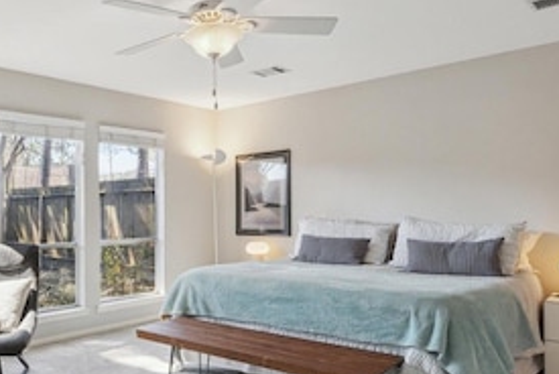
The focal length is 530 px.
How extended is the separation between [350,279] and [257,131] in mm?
2781

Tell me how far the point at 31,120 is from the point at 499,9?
3.50 meters

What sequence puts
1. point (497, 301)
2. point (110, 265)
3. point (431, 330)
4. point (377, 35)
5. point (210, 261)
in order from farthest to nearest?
point (210, 261) → point (110, 265) → point (377, 35) → point (497, 301) → point (431, 330)

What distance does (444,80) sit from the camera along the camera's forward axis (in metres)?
5.02

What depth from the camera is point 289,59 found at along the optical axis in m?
4.48

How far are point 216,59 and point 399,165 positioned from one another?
2430 mm

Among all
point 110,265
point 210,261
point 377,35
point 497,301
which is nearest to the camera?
point 497,301

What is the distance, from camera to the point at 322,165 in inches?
220

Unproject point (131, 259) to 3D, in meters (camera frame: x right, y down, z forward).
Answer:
(-1.58, 0.76, 5.32)

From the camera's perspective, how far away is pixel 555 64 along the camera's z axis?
4578 mm

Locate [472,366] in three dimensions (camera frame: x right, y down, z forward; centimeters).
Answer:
(89, 88, 281)

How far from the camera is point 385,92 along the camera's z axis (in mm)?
5292

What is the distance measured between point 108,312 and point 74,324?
1.36 ft

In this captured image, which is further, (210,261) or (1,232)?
(210,261)

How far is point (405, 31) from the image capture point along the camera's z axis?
4.01 metres

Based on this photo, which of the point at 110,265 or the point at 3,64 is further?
the point at 110,265

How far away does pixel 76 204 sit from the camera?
15.5 feet

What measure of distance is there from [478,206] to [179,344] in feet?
9.44

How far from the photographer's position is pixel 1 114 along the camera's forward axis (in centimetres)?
402

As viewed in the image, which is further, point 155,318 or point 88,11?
point 155,318

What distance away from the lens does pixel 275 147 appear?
5900mm

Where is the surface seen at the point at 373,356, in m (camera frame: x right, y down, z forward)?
(0.45, 0.89, 2.90)

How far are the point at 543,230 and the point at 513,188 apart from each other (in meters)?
0.39
